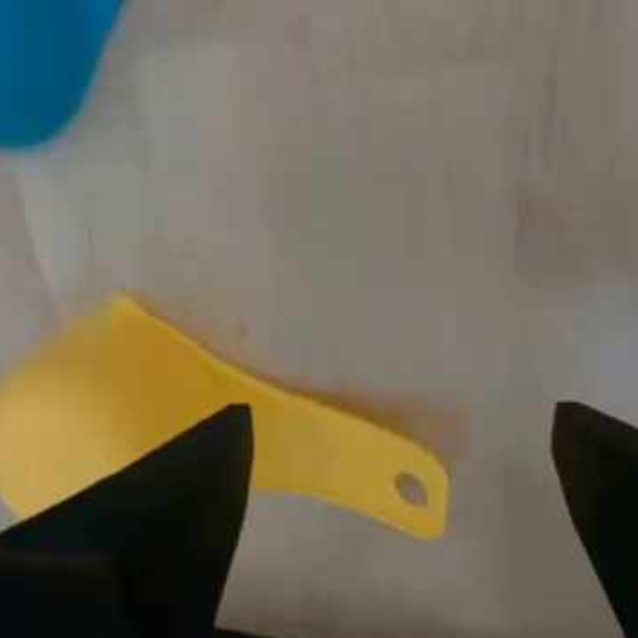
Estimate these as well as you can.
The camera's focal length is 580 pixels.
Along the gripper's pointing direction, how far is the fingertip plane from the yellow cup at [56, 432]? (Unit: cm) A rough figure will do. The yellow cup at [56, 432]: 3 cm.
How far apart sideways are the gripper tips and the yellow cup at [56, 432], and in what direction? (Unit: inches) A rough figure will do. My estimate is 3 in to the left.
